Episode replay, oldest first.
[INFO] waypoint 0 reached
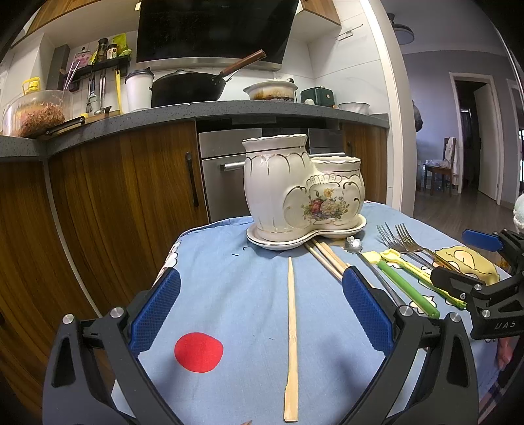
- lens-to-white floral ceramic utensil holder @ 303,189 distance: 234 mm.
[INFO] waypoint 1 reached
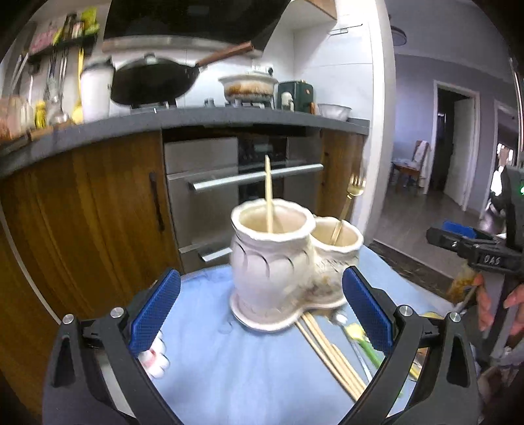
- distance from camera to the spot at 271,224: 230 mm.
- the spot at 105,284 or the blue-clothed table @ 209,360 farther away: The spot at 105,284.
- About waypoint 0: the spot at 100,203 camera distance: 418 mm.
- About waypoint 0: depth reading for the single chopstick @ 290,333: 138 mm.
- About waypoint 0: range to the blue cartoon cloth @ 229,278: 217 mm.
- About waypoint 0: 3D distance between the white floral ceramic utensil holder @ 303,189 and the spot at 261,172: 54 mm.
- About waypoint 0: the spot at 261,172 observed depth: 231 mm.
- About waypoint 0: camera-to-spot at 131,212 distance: 468 mm.
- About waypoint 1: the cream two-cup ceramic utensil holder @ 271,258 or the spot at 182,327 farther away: The spot at 182,327.
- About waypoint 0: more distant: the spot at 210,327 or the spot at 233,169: The spot at 233,169.
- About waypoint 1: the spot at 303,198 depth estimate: 791 mm.
